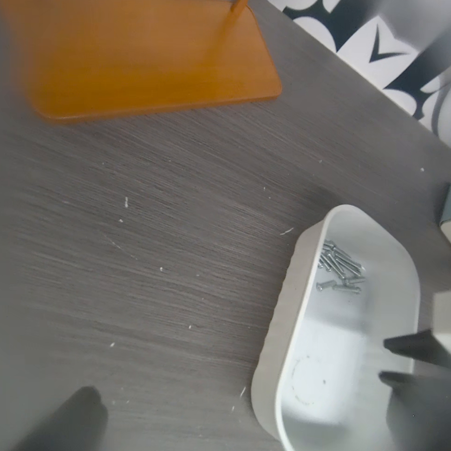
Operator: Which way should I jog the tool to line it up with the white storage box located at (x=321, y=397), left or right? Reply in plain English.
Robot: Hmm, right.
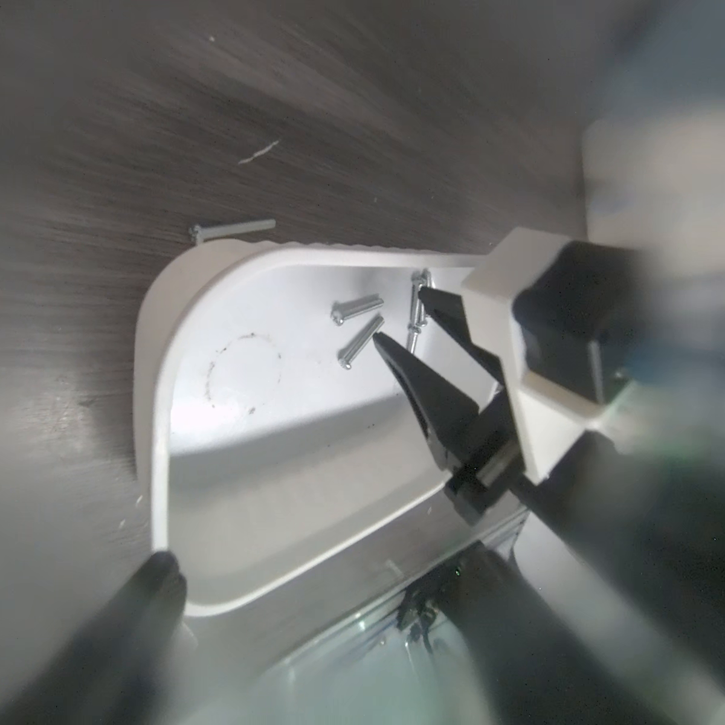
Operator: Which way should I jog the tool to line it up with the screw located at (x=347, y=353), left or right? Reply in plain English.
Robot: Hmm, right.
